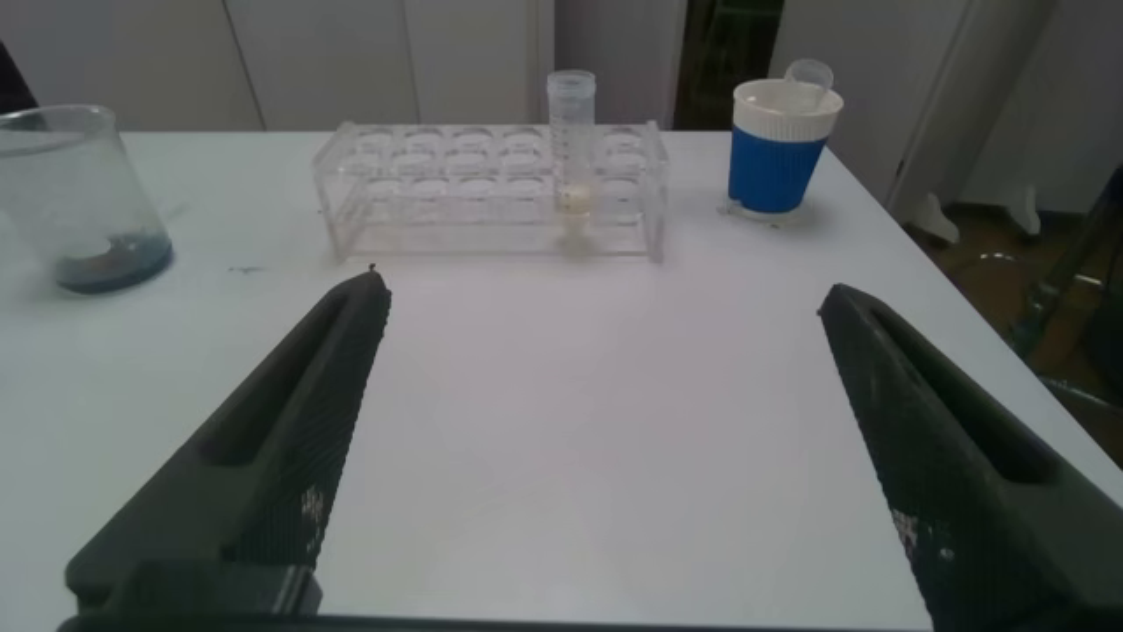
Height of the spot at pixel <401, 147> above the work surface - 6.1 centimeters
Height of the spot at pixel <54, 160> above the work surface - 9.4 centimeters
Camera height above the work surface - 23.0 centimeters
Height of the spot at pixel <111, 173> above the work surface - 7.6 centimeters
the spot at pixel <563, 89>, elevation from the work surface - 11.3 centimeters
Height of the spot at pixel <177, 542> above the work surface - 16.9 centimeters
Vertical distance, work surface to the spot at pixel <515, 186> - 5.1 centimeters
